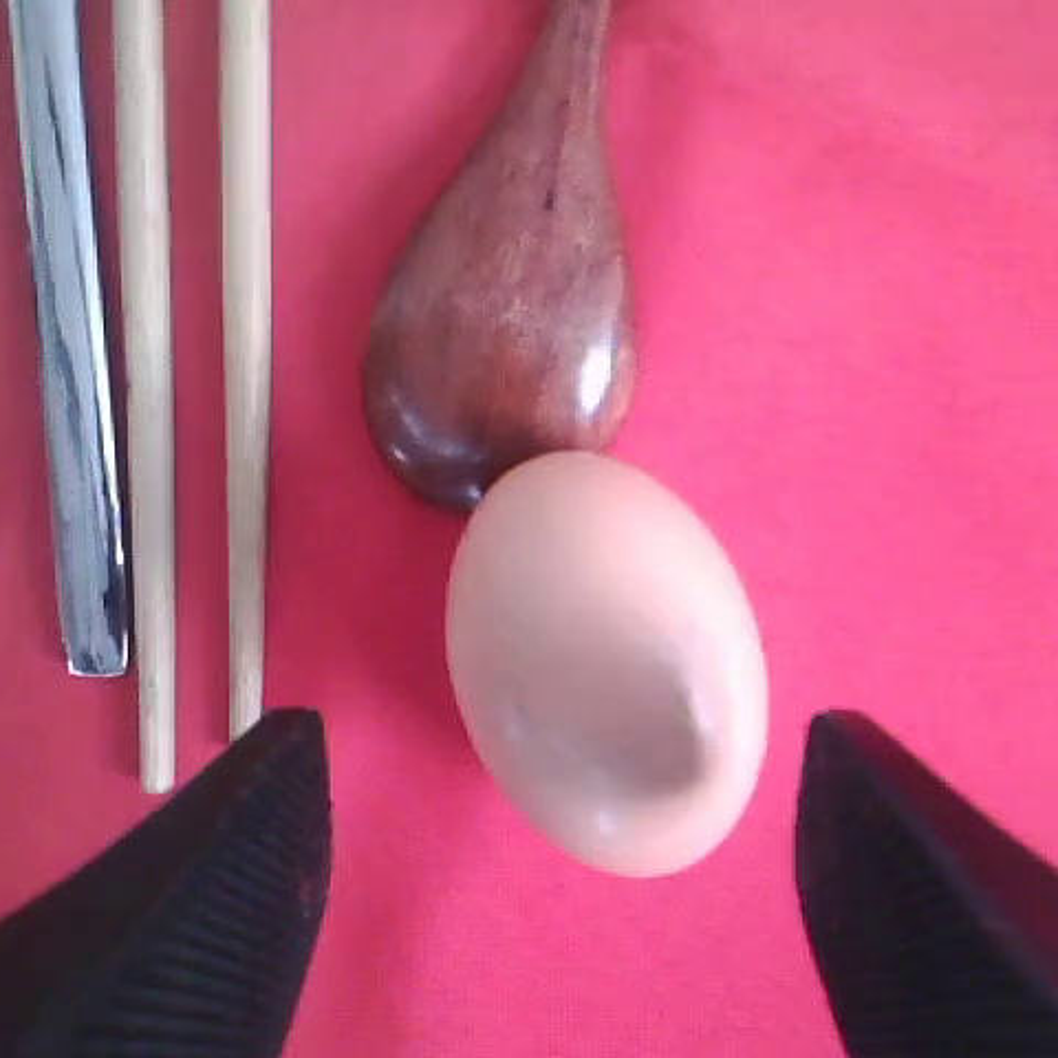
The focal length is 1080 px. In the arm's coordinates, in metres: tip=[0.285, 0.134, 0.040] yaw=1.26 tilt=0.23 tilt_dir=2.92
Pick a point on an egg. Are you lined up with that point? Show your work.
Egg: pixel (607, 657)
Where the gripper would land: (572, 744)
Gap right in the picture ~ 0.004 m
Gap up in the picture ~ 0.012 m
Picture right, in the arm's axes = (cos(yaw), sin(yaw)) = (cos(1.26), sin(1.26)) = (0.306, 0.952)
Picture up, in the arm's axes = (-sin(yaw), cos(yaw)) = (-0.952, 0.306)
Move = gap right * picture right + gap up * picture up = 0.004 * (0.306, 0.952) + 0.012 * (-0.952, 0.306) = (-0.010, 0.007) m
New position = tip + move = (0.285, 0.134) + (-0.010, 0.007) = (0.275, 0.141) m
Distance to move = sqrt((-0.010)**2 + 0.007**2) = 0.012 m
Lined up (within 0.02 m)? 0.012 < 0.02, so yes
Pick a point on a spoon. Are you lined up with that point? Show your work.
Spoon: pixel (503, 331)
Where the gripper would land: (572, 744)
Gap right in the picture ~ -0.011 m
Gap up in the picture ~ 0.051 m
Picture right, in the arm's axes = (cos(yaw), sin(yaw)) = (cos(1.26), sin(1.26)) = (0.306, 0.952)
Picture up, in the arm's axes = (-sin(yaw), cos(yaw)) = (-0.952, 0.306)
Move = gap right * picture right + gap up * picture up = -0.011 * (0.306, 0.952) + 0.051 * (-0.952, 0.306) = (-0.052, 0.005) m
New position = tip + move = (0.285, 0.134) + (-0.052, 0.005) = (0.233, 0.139) m
Distance to move = sqrt((-0.052)**2 + 0.005**2) = 0.052 m
Lined up (within 0.02 m)? 0.052 >= 0.02, so no
